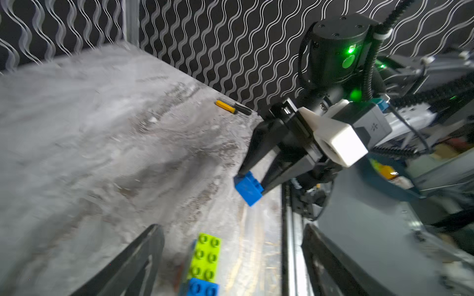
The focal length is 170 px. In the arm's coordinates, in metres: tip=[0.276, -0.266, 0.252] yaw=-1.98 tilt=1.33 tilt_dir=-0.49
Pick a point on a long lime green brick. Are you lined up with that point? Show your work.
Long lime green brick: at (203, 267)
Spot straight below the gripper: (197, 280)
Gap right in the image ≈ 0.008 m
Gap up in the image ≈ 0.014 m
Image right, in the arm's axes = (cos(yaw), sin(yaw)) = (cos(-1.98), sin(-1.98)) = (-0.398, -0.917)
Image up, in the arm's axes = (-sin(yaw), cos(yaw)) = (0.917, -0.398)
Move = gap right × image right + gap up × image up = 0.008 × (-0.398, -0.917) + 0.014 × (0.917, -0.398) = (0.010, -0.013) m
Target = tip + move = (0.276, -0.266) + (0.010, -0.013) = (0.286, -0.279) m
Distance to move = √(0.010² + (-0.013)²) = 0.016 m
Lined up (within 0.02 m)? 0.016 < 0.02, so yes
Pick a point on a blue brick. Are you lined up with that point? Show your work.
Blue brick: at (249, 187)
Spot straight below the gripper: (197, 280)
Gap right in the image ≈ 0.043 m
Gap up in the image ≈ 0.082 m
Image right, in the arm's axes = (cos(yaw), sin(yaw)) = (cos(-1.98), sin(-1.98)) = (-0.398, -0.917)
Image up, in the arm's axes = (-sin(yaw), cos(yaw)) = (0.917, -0.398)
Move = gap right × image right + gap up × image up = 0.043 × (-0.398, -0.917) + 0.082 × (0.917, -0.398) = (0.058, -0.072) m
Target = tip + move = (0.276, -0.266) + (0.058, -0.072) = (0.334, -0.338) m
Distance to move = √(0.058² + (-0.072)²) = 0.092 m
Lined up (within 0.02 m)? 0.092 ≥ 0.02, so no
